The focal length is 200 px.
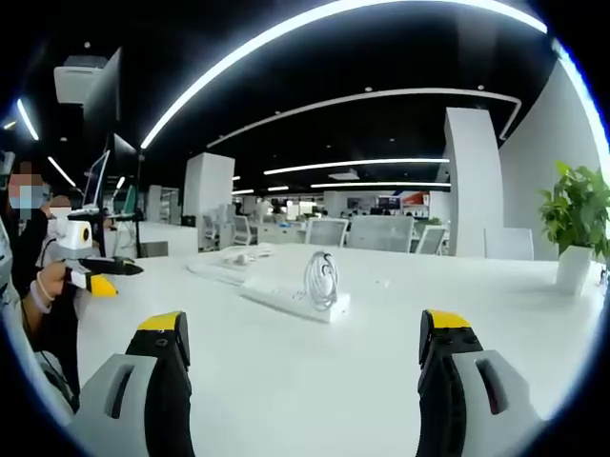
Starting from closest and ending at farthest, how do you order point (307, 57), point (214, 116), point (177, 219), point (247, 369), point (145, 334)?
point (145, 334)
point (247, 369)
point (307, 57)
point (214, 116)
point (177, 219)

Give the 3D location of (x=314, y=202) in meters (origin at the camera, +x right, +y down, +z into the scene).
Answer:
(0.237, -0.586, 4.602)

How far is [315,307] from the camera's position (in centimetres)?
28.3

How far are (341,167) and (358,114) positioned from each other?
181.5 cm

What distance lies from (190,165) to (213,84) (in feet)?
10.385

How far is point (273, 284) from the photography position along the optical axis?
0.374 meters

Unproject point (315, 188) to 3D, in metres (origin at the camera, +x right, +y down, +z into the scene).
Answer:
(0.282, -0.897, 4.592)

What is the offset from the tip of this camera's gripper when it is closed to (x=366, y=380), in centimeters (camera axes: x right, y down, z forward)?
(5.1, 9.7, 2.4)

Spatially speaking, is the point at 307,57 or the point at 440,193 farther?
the point at 440,193

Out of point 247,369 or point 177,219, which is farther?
point 177,219

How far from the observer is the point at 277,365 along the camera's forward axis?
0.180 metres

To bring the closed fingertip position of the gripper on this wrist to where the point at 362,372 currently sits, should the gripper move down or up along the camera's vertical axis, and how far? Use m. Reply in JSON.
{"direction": "down", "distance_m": 0.097}

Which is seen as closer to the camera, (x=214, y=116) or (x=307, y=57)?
(x=307, y=57)

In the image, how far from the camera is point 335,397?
13.2cm

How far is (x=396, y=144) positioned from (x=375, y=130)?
0.642 meters

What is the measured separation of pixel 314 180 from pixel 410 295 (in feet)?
14.478

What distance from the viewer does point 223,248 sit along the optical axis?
12.371 ft

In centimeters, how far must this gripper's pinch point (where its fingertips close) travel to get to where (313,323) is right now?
17.8

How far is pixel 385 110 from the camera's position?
8.048 feet

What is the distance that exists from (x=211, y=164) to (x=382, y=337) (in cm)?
517.8

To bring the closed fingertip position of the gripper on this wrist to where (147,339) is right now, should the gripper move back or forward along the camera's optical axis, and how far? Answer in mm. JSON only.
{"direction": "back", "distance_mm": 67}

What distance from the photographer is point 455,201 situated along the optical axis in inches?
80.97

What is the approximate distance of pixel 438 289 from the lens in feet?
1.267

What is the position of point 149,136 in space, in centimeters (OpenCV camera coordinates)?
(-315.9, -186.9, 290.8)

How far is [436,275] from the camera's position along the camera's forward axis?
50.7 centimetres

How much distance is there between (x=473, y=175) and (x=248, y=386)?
274.1 centimetres

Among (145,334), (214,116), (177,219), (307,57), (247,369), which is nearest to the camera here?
(145,334)
